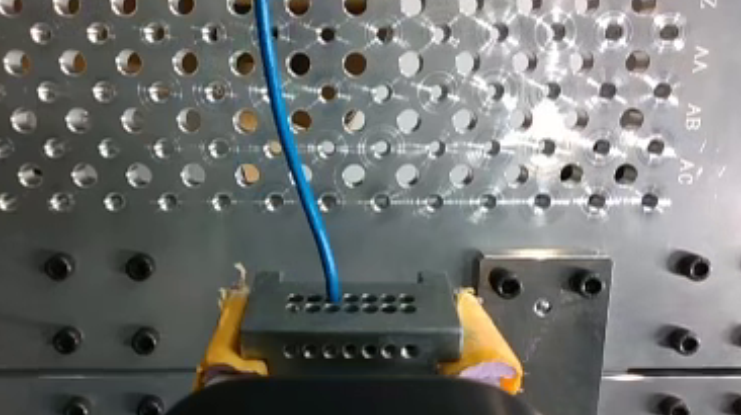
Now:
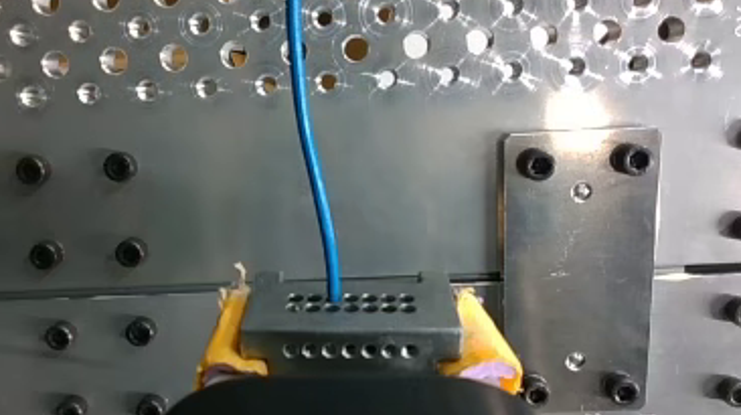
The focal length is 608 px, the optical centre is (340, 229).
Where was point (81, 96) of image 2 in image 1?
[108, 204]
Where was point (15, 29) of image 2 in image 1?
[48, 143]
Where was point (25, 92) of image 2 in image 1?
[55, 197]
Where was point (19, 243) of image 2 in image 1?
[42, 328]
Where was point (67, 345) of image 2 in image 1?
out of view
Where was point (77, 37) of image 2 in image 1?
[106, 153]
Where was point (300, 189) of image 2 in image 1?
hidden
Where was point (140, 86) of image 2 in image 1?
[162, 198]
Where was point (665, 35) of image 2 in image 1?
[620, 179]
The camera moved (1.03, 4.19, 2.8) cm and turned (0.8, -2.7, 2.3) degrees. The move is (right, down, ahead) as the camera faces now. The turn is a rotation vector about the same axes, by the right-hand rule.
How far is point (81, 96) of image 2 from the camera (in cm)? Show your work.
Same point in image 1: (108, 204)
Lens distortion: small
Corrected for the turn = (108, 204) rotated by (-0.8, 2.7, -2.3) degrees = (140, 221)
Shift in y = 221 - 96 = 125 px
Pixels from centre = 221 - 229 = -8 px
Depth = (focal length * move down - pixels from centre * move ahead) / shift = (608 * 4.19 - (-8) * 2.8) / 125 = (2547.52 - (-22.4)) / 125 = 2569.92 / 125 = 20.6 cm
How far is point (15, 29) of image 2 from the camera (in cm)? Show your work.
Same point in image 1: (48, 143)
Lens distortion: small
Corrected for the turn = (48, 143) rotated by (-0.8, 2.7, -2.3) degrees = (80, 164)
Shift in y = 164 - 29 = 135 px
Pixels from centre = 164 - 229 = -65 px
Depth = (focal length * move down - pixels from centre * move ahead) / shift = (608 * 4.19 - (-65) * 2.8) / 135 = (2547.52 - (-182)) / 135 = 2729.52 / 135 = 20.2 cm
